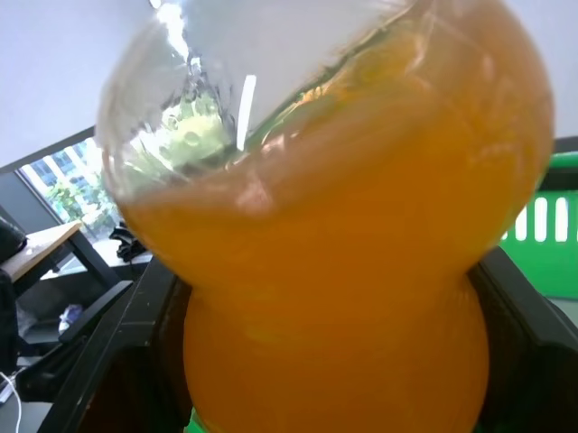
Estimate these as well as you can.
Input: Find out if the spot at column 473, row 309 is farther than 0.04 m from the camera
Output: yes
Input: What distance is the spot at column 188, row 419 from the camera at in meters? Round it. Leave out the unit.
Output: 0.07
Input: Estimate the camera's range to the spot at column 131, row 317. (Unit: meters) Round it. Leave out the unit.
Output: 0.06
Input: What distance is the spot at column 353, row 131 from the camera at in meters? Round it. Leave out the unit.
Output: 0.07
